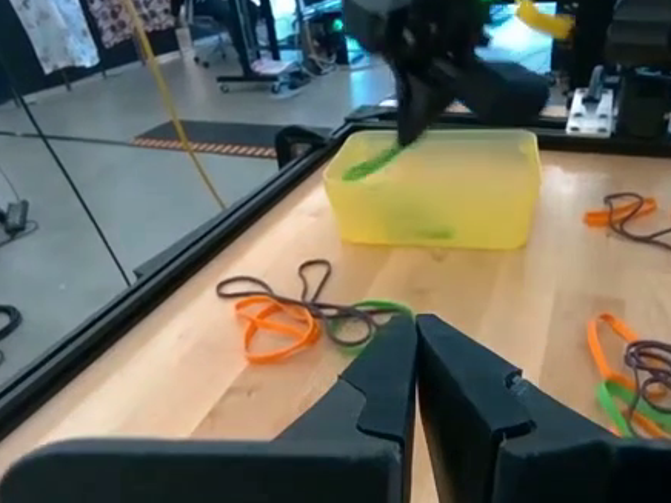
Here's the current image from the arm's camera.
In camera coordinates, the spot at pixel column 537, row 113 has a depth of 0.3 m.
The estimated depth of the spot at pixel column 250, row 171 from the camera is 2.8 m.
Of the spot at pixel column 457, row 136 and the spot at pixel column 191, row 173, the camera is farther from the spot at pixel column 191, row 173.
